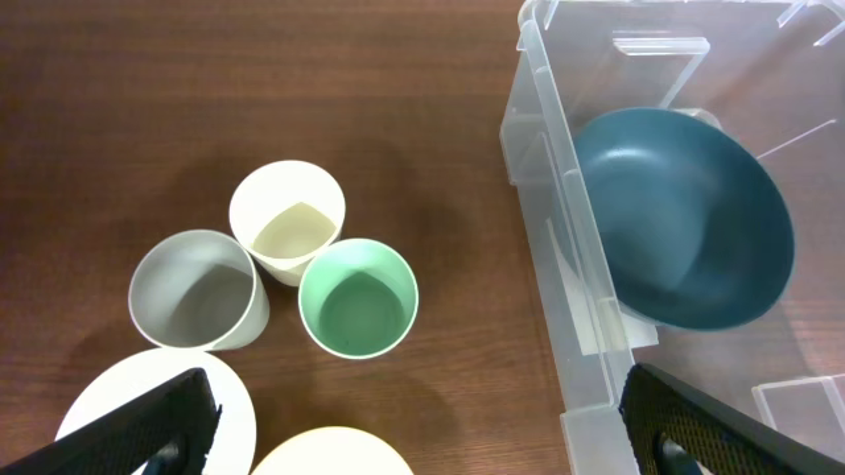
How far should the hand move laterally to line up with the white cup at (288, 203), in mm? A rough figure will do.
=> Left by 107mm
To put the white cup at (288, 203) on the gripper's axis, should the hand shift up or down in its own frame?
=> Down
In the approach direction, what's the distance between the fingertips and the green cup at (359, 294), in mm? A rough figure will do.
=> 226mm
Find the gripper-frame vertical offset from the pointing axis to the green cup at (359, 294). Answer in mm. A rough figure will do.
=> Down by 125mm
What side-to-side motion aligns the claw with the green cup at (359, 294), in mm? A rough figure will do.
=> Left by 52mm
